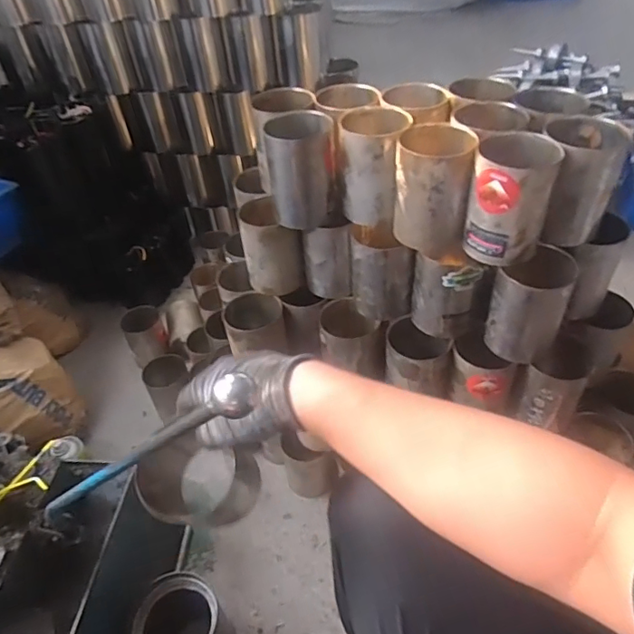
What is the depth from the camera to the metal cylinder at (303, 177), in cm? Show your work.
Opposite edges: (300, 110), (303, 231)
True span across the line of sight ≈ 16.8 cm
Span in the image = √((303 - 300)² + (231 - 110)²) = 121 px
Focal length ≈ 510 px
Distance from the camera = focal length × true span / span in the image = 510 × 16.8 / 121 = 70.8 cm
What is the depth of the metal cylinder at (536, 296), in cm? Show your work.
Opposite edges: (547, 245), (508, 361)
True span across the line of sight ≈ 16.0 cm
Span in the image = √((547 - 508)² + (361 - 245)²) = 122 px
Distance from the camera = focal length × true span / span in the image = 510 × 16.0 / 122 = 66.9 cm
